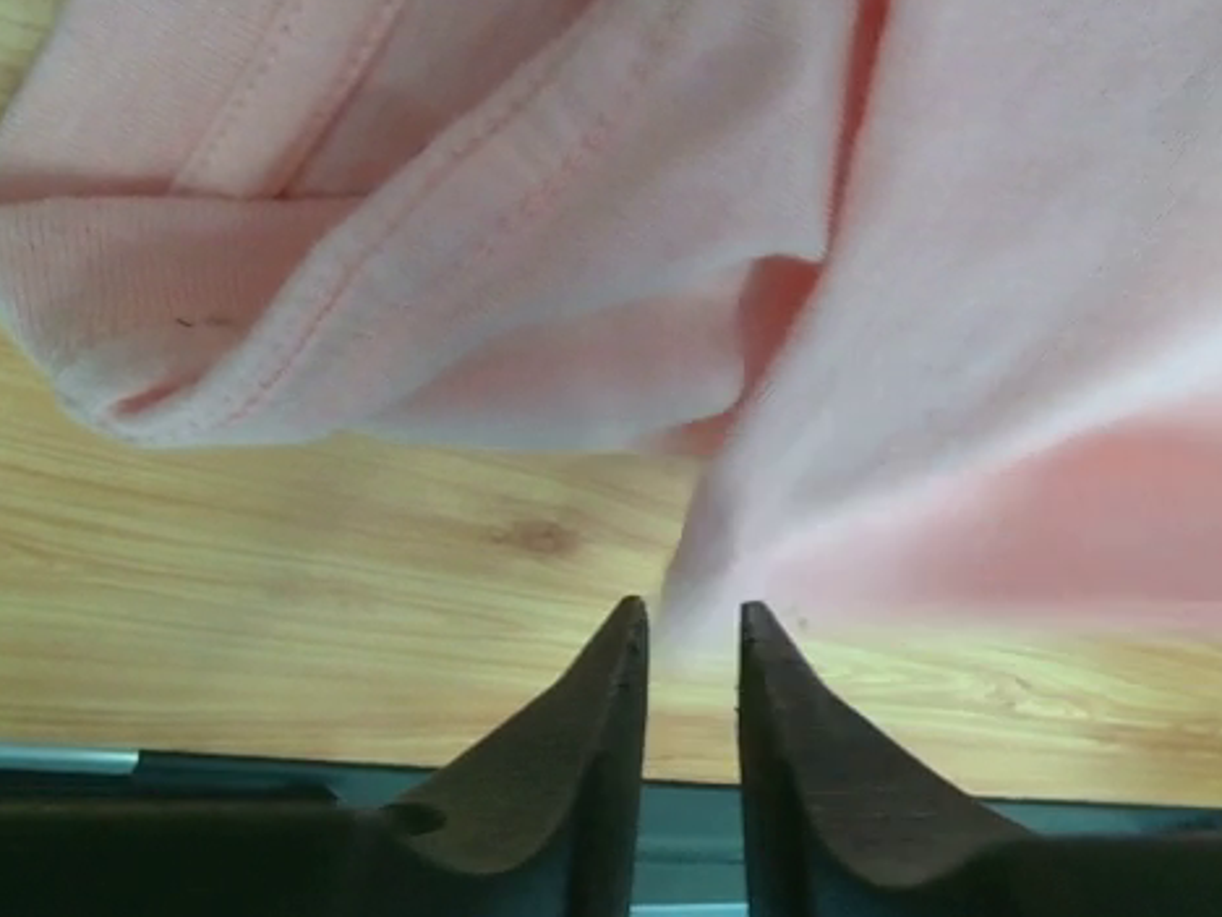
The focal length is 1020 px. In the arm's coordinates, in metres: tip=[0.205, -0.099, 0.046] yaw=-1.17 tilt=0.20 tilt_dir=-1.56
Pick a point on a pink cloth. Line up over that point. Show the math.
Pink cloth: pixel (1032, 202)
Spot straight below the gripper: (682, 579)
Gap right in the picture: about 0.041 m
Gap up in the picture: about 0.059 m
Picture right, in the arm's axes = (cos(yaw), sin(yaw)) = (cos(-1.17), sin(-1.17)) = (0.390, -0.921)
Picture up, in the arm's axes = (-sin(yaw), cos(yaw)) = (0.921, 0.390)
Move = gap right * picture right + gap up * picture up = 0.041 * (0.390, -0.921) + 0.059 * (0.921, 0.390) = (0.070, -0.015) m
Target = tip + move = (0.205, -0.099) + (0.070, -0.015) = (0.275, -0.114) m
Length of the move = sqrt(0.070^2 + (-0.015)^2) = 0.072 m
Lined up to begin with (within 0.02 m)? 0.072 >= 0.02, so no
